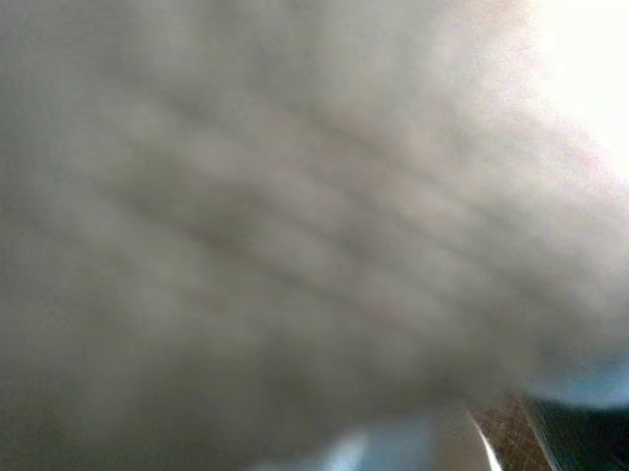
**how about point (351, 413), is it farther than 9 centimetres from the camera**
No.

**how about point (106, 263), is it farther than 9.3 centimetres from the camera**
No.

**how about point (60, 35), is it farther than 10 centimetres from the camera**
No.

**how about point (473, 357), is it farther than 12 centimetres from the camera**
No.

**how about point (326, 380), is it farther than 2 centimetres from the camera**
Yes.

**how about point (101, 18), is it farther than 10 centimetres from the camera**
No.

